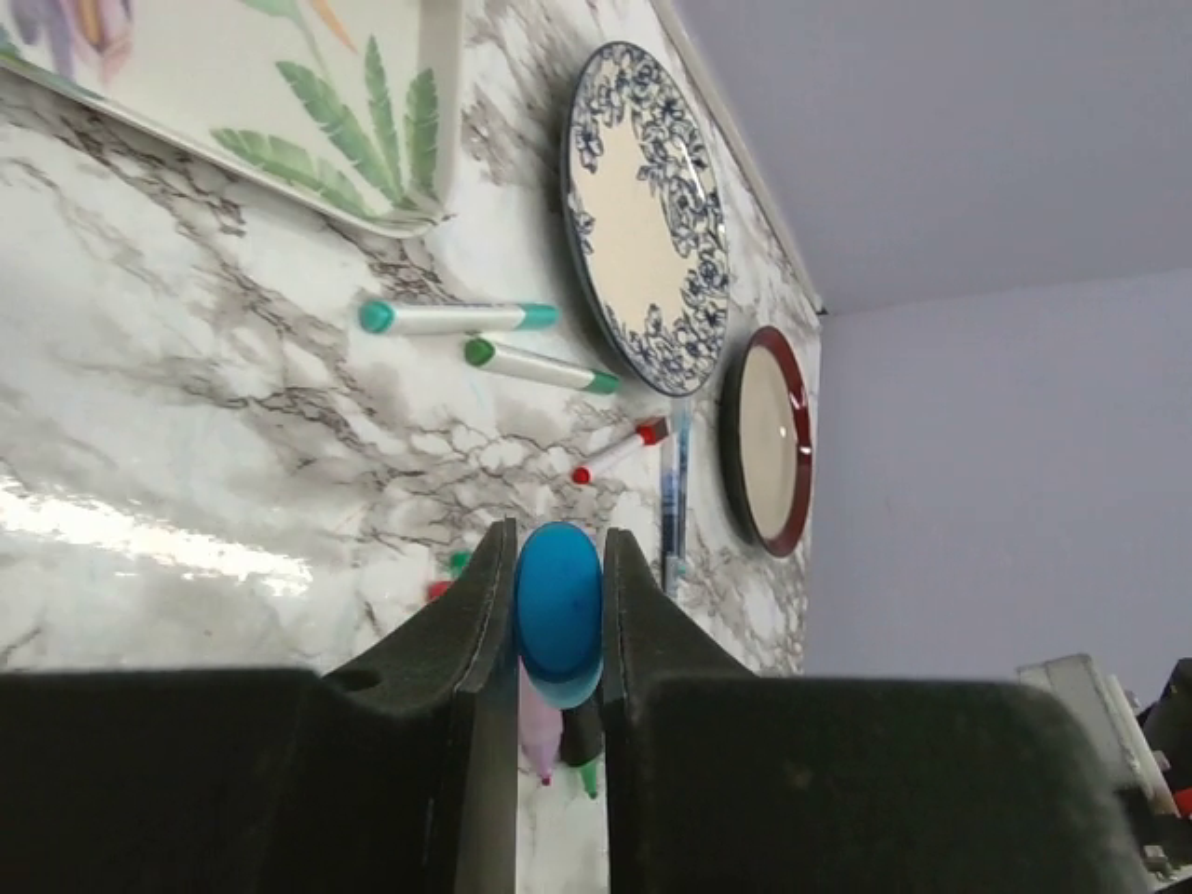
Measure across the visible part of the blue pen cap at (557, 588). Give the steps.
Physical span ≈ 3.0 cm
Opposite edges: (556, 524), (560, 706)
Span in pixels = √((560 − 556)² + (706 − 524)²) = 182 px
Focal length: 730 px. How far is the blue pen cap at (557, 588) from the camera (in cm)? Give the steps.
Depth = focal length × physical span ÷ span in pixels = 730 × 3.0 ÷ 182 = 12.0 cm
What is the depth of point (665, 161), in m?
0.503
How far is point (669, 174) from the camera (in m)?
0.506
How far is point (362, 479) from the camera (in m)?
0.278
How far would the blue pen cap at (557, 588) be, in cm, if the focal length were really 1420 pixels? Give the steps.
Depth = focal length × physical span ÷ span in pixels = 1420 × 3.0 ÷ 182 = 23.4 cm
